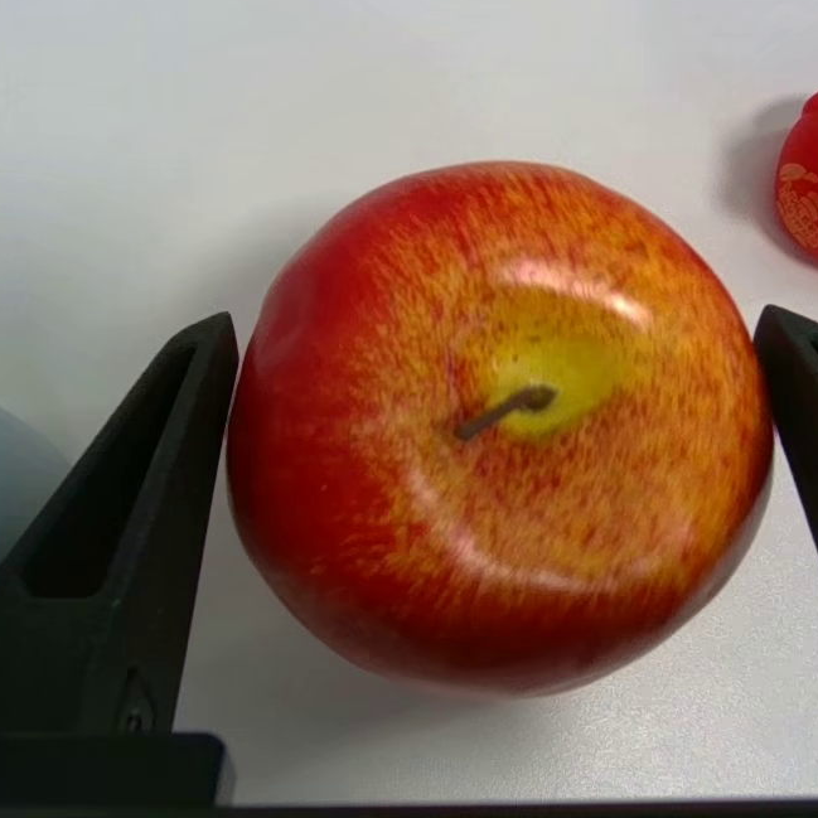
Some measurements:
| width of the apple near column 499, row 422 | 6 centimeters. |
